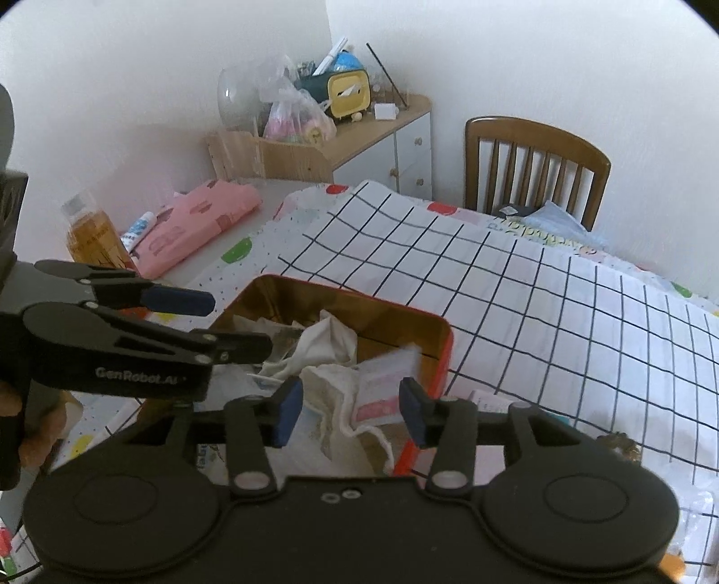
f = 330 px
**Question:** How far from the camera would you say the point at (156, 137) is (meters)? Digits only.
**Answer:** 0.569

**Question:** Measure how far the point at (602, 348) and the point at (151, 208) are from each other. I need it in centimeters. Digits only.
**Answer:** 82.4

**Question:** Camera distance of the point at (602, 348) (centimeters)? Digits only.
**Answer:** 26.2

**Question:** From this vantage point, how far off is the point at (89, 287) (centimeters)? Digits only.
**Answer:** 14.0

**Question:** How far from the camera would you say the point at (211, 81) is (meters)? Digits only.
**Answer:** 0.621

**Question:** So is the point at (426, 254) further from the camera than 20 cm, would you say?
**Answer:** yes

